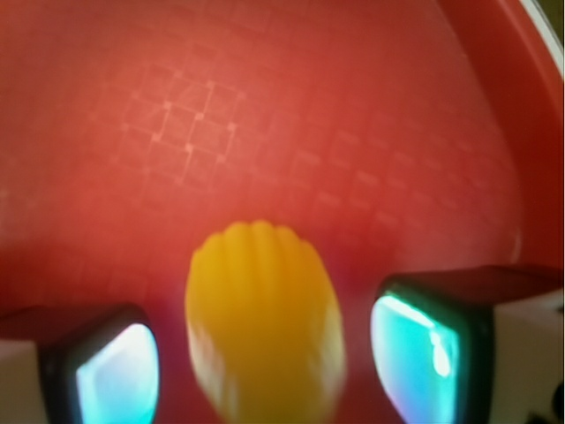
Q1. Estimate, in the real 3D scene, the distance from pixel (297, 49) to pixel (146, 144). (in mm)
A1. about 54 millimeters

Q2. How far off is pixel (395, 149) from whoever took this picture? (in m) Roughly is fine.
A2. about 0.09 meters

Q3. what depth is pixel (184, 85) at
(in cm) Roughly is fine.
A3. about 8 centimeters

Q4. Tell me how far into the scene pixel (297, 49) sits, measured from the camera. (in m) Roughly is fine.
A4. about 0.09 meters

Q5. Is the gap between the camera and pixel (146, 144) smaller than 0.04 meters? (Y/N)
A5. N

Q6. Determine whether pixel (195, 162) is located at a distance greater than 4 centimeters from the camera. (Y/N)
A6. Y

